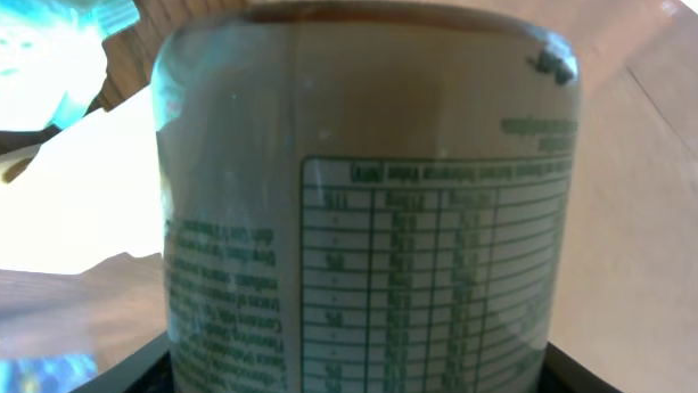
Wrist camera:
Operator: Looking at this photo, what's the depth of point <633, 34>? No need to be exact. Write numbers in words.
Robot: Two hundred seventy-nine millimetres
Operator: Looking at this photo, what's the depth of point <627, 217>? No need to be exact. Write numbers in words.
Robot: Three hundred seventy-eight millimetres
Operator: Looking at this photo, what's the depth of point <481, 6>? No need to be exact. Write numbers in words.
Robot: One hundred eighty-nine millimetres
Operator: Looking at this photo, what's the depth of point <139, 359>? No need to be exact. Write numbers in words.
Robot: Sixty-five millimetres
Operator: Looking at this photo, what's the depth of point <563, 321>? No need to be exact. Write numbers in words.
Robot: Five hundred seventeen millimetres
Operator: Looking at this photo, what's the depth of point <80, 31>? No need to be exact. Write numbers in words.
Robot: One hundred four millimetres
